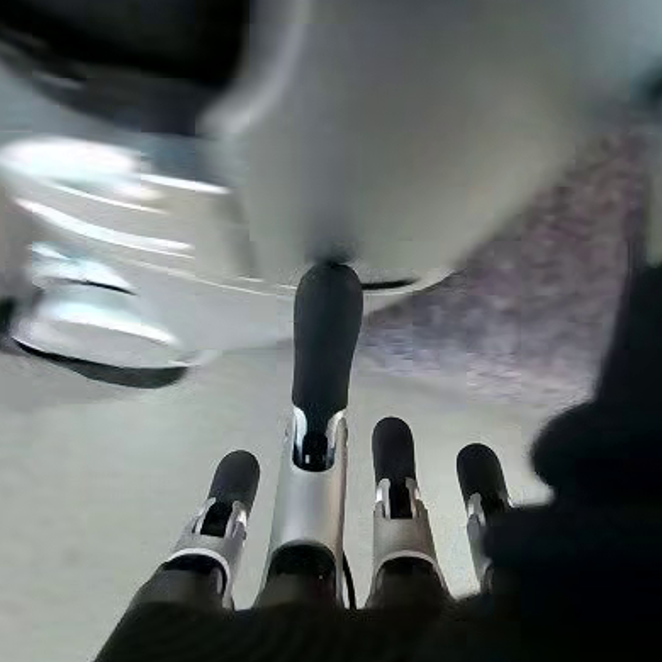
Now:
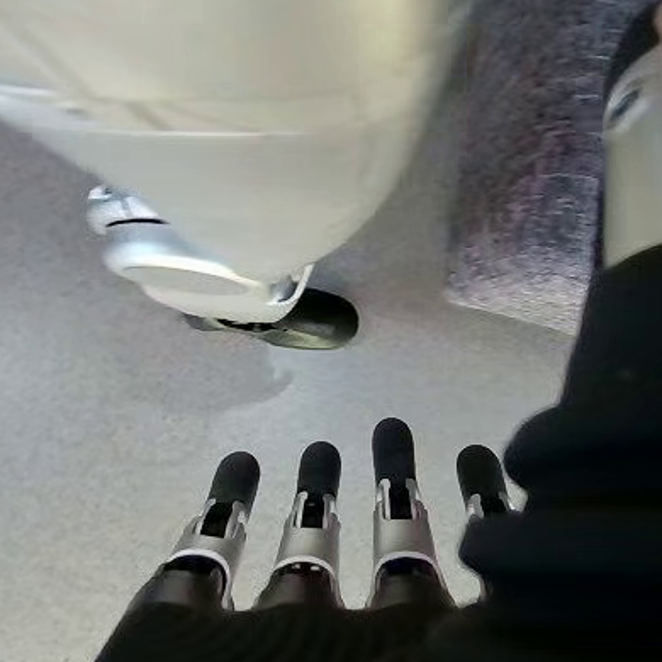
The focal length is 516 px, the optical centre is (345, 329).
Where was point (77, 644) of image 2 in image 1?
out of view
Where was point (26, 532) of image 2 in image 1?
out of view
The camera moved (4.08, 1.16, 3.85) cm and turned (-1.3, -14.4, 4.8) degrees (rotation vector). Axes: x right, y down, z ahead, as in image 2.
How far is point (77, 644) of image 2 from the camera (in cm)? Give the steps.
In image 1: out of view, so can't triangulate
Depth ≈ 48.1 cm
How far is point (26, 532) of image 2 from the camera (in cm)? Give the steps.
In image 1: out of view, so can't triangulate
Depth ≈ 47.8 cm
